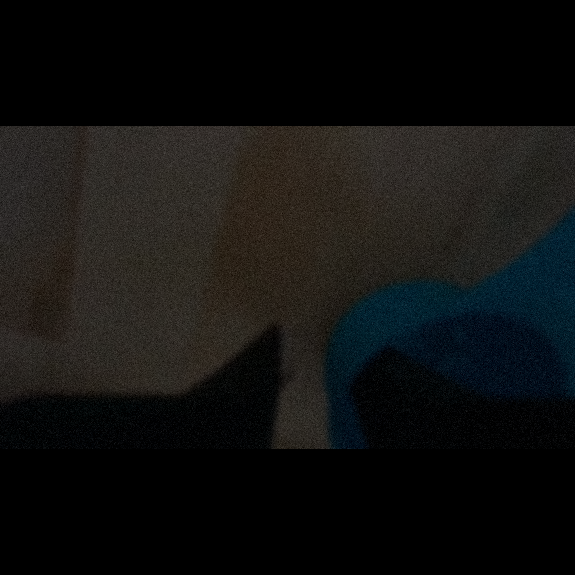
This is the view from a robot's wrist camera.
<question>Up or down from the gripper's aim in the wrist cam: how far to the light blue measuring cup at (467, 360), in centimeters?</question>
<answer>Down 0.7 centimetres.</answer>
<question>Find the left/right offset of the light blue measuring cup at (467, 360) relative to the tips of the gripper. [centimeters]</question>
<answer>Right 5.7 centimetres.</answer>
